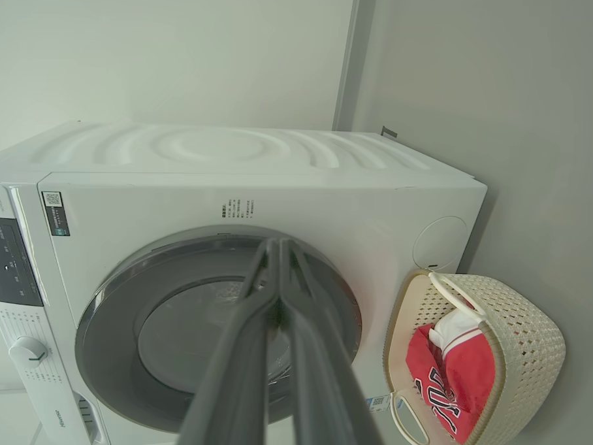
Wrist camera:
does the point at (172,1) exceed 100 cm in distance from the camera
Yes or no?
no
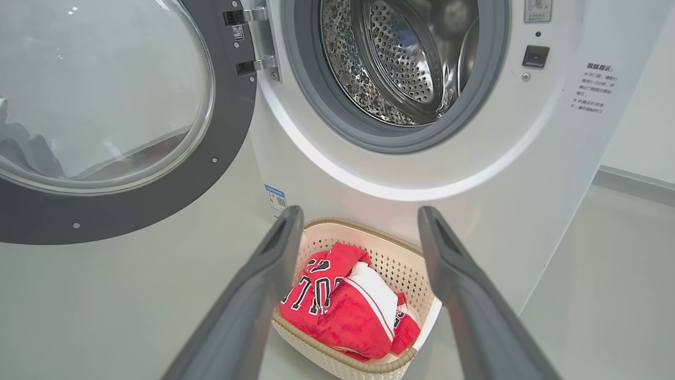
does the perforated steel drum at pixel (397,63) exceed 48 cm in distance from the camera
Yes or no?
yes
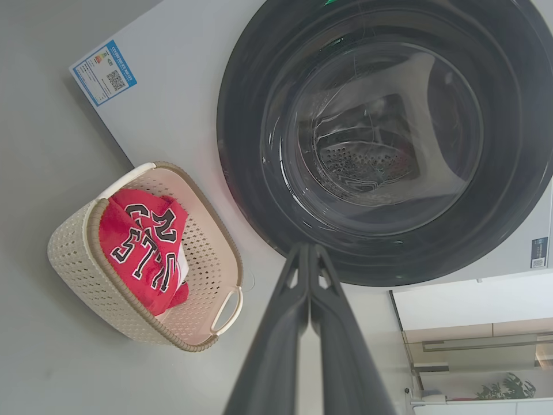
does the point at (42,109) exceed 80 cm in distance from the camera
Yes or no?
no
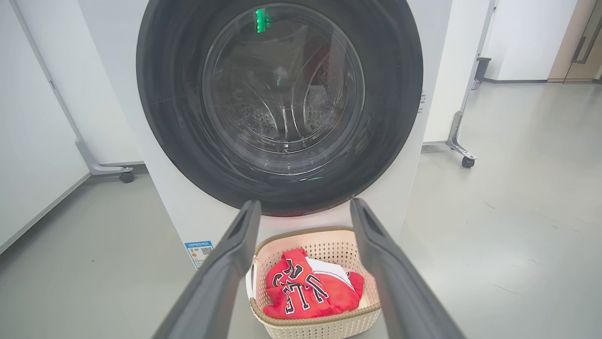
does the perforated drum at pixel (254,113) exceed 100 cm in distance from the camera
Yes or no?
no
